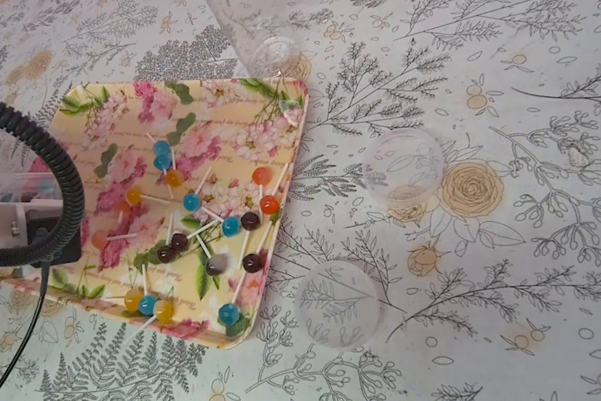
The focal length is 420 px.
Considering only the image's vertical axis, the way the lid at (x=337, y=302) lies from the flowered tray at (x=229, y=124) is down.
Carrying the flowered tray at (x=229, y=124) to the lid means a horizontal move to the right in the frame.
